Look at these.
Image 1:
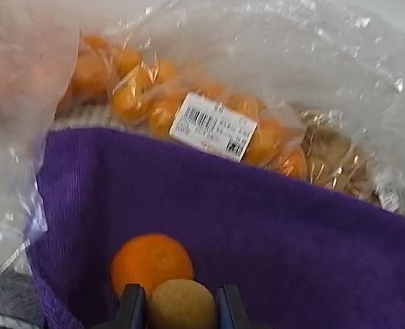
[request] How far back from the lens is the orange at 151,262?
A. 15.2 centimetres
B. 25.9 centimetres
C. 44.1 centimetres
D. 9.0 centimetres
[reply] A
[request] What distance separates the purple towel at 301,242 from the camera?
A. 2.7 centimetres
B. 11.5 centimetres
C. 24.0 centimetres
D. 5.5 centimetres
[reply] C
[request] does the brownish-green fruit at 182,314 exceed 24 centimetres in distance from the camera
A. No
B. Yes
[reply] A
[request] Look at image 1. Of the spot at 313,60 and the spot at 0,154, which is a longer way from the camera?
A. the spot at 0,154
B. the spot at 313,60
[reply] B
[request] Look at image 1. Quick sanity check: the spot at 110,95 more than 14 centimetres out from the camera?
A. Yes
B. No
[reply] A
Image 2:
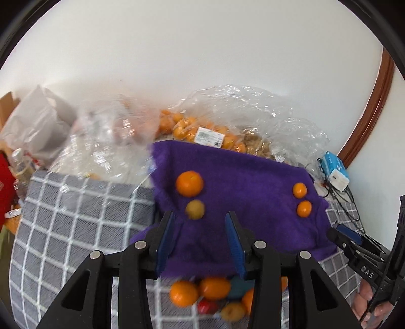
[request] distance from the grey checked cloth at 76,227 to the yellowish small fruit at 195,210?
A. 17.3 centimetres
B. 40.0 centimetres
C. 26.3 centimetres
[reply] A
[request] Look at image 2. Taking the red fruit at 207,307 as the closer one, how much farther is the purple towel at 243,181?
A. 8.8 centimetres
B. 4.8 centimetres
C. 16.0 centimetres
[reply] C
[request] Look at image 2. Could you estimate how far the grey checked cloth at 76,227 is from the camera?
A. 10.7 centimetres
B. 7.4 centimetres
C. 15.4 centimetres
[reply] C
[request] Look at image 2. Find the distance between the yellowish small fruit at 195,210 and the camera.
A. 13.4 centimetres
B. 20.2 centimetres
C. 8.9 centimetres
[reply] B
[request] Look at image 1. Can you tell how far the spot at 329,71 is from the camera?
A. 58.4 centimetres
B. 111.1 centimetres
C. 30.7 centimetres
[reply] C
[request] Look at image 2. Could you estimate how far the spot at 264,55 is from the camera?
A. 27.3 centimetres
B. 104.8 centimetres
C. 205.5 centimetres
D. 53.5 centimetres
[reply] A
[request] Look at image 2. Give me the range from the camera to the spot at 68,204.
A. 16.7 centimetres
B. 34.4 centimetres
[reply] A
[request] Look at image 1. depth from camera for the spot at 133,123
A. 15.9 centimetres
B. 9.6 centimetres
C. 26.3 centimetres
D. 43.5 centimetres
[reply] C
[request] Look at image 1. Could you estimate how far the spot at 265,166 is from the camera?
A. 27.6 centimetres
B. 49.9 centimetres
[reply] A
